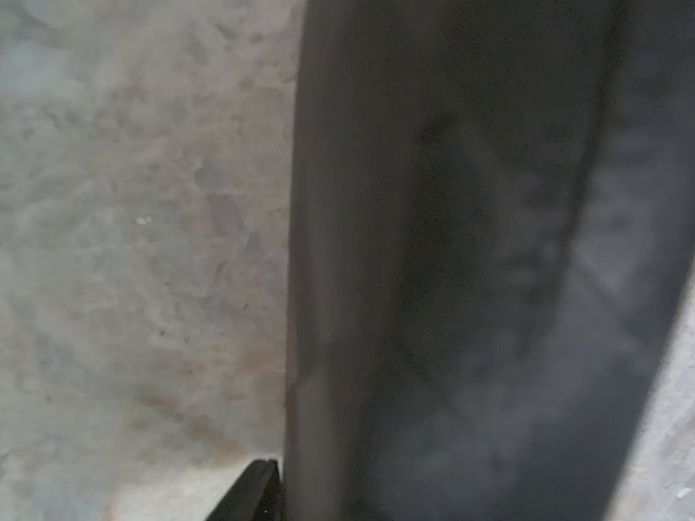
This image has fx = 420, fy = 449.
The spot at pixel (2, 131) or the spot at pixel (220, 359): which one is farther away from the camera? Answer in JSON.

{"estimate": "spot at pixel (220, 359)"}

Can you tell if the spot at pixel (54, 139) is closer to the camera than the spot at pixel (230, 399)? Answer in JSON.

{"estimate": true}

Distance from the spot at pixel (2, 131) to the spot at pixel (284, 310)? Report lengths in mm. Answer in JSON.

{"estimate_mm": 53}

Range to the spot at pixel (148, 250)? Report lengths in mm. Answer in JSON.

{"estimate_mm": 79}

